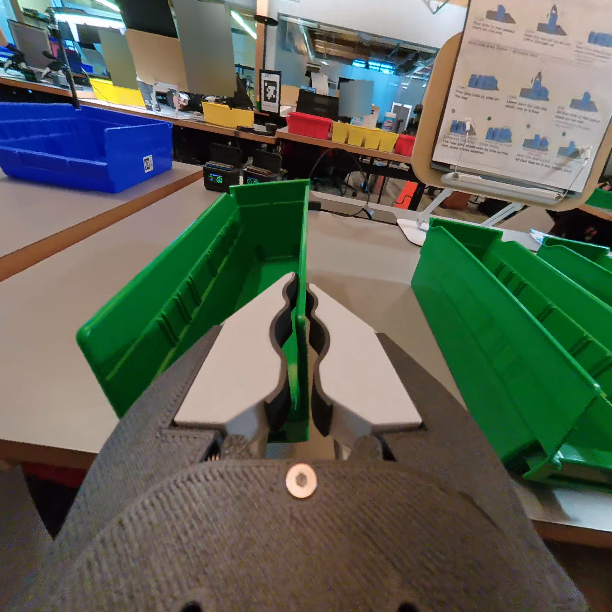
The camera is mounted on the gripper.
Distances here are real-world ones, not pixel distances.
The distance separating point (339, 562) and point (253, 10) is roughly 7.4 meters.
Relative to the camera, point (285, 161) sits at a depth of 2.0 meters.
The distance between the lens and point (253, 10) is 4.8 meters.
Relative to the camera, point (105, 201) sits at a depth of 0.4 meters.
The depth of point (4, 51) is 1.8 meters.
Between point (5, 26) and point (339, 562), the one more in the foreground is point (339, 562).
